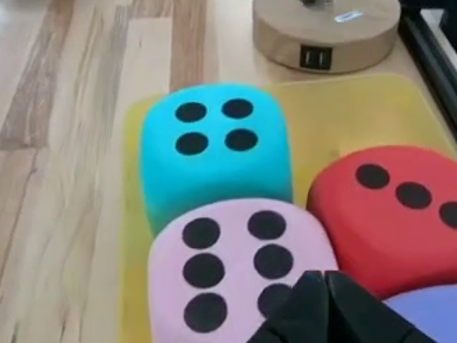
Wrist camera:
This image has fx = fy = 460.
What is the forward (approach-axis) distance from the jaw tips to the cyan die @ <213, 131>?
approximately 14.4 cm
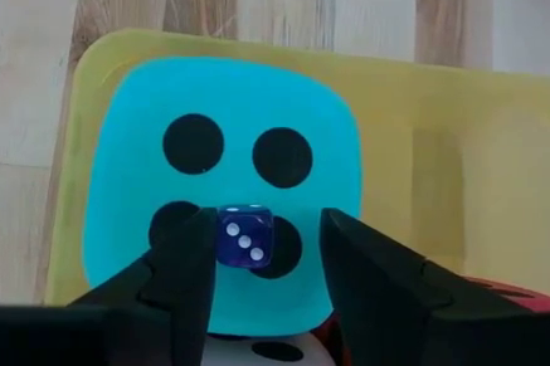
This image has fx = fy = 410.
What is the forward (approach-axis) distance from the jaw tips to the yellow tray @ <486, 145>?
approximately 10.3 cm
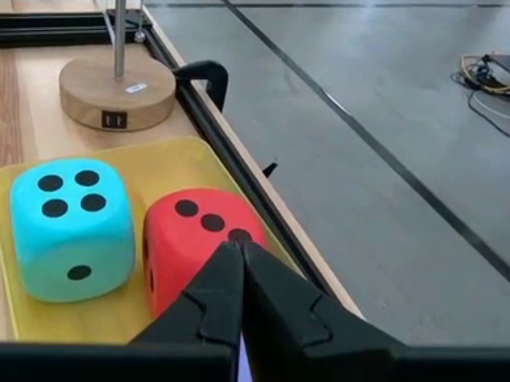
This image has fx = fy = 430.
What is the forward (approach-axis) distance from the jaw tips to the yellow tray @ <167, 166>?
approximately 34.1 cm
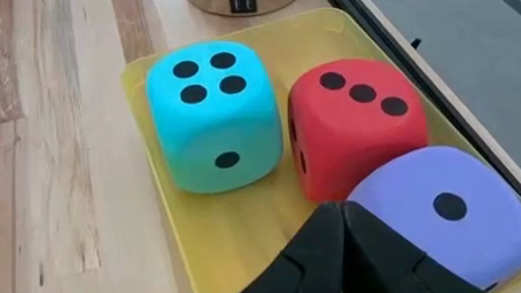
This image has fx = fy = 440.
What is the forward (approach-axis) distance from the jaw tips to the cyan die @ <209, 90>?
approximately 17.7 cm
